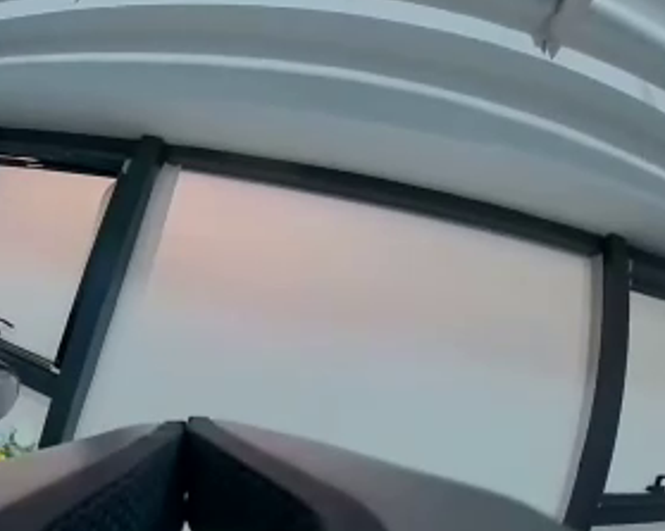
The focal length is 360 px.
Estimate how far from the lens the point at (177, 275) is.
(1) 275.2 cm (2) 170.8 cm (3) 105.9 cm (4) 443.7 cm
(3) 105.9 cm
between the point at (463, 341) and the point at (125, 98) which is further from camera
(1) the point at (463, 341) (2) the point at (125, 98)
(1) the point at (463, 341)
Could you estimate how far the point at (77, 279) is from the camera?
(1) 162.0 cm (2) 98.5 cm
(2) 98.5 cm
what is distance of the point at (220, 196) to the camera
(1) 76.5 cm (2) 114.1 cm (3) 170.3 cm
(2) 114.1 cm
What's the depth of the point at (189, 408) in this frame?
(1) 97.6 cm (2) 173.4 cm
(1) 97.6 cm
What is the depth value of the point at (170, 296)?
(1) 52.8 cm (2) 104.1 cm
(2) 104.1 cm
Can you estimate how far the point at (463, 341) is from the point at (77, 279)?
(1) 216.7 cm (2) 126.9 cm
(2) 126.9 cm
